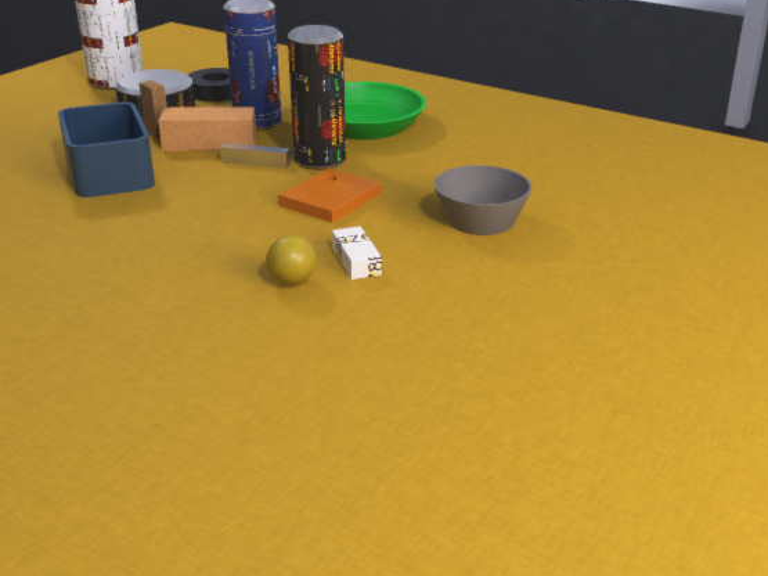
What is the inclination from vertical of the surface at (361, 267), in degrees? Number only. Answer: 1
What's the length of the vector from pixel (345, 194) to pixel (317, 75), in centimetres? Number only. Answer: 12.3
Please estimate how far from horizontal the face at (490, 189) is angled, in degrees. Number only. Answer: 68
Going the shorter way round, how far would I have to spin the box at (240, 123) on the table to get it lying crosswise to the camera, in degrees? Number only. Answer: 2
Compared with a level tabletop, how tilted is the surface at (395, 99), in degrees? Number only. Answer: 49
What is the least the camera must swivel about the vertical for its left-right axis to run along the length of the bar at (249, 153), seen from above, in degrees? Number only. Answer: 13
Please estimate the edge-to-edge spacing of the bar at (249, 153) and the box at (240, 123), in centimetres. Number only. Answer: 2.0
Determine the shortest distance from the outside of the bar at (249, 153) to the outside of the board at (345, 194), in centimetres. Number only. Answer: 5.0
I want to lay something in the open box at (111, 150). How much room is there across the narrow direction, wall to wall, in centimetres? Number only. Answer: 6.5
